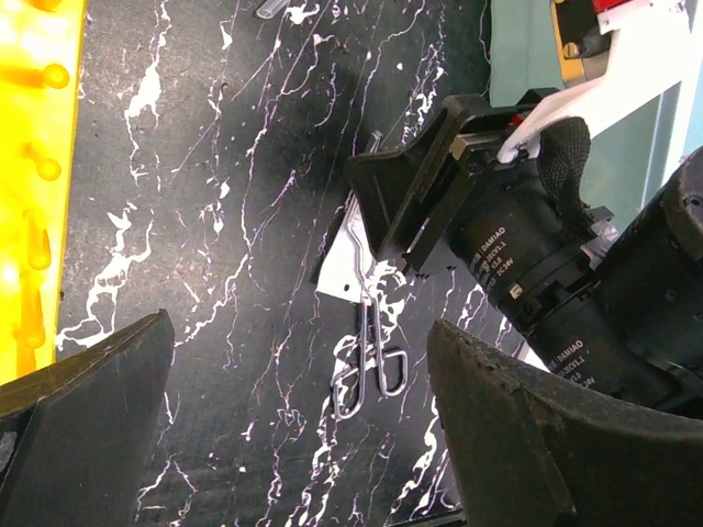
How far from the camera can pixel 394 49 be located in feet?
1.04

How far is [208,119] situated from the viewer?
0.854 feet

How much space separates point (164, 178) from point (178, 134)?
0.084 ft

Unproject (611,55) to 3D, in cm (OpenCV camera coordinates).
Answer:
(9.3, -7.5, 18.0)

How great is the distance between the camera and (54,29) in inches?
7.67

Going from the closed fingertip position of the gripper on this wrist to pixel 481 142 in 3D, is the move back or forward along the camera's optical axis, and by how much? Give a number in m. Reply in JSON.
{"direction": "forward", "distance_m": 0.055}

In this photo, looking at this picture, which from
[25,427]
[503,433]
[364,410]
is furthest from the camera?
[364,410]

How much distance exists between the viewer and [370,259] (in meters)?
0.36

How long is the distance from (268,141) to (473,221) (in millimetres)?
134

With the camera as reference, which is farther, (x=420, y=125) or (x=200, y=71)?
(x=420, y=125)

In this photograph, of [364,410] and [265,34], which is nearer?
[265,34]

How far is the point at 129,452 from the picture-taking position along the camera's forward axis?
0.11m

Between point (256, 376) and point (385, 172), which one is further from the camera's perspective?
point (256, 376)

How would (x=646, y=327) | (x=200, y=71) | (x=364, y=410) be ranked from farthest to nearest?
1. (x=364, y=410)
2. (x=200, y=71)
3. (x=646, y=327)

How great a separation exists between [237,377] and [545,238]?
0.22 metres

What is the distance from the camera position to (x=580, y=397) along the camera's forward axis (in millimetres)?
88

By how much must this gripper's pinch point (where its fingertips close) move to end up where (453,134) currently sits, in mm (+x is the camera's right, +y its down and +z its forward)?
(61, -75, 61)

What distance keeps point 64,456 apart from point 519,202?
0.20 metres

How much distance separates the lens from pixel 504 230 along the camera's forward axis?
21.8cm

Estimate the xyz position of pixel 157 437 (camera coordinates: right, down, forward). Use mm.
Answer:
(-131, 117, 306)

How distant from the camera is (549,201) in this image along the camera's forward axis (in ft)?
0.73

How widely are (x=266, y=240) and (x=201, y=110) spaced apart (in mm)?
91

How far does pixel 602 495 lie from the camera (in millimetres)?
65

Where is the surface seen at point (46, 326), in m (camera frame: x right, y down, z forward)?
(-0.158, 0.033, 0.231)

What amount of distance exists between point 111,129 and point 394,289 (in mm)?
240

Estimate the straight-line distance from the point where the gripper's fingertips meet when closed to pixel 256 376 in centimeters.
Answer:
20.6

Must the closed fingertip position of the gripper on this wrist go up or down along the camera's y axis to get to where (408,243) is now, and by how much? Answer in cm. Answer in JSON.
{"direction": "up", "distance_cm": 3.0}
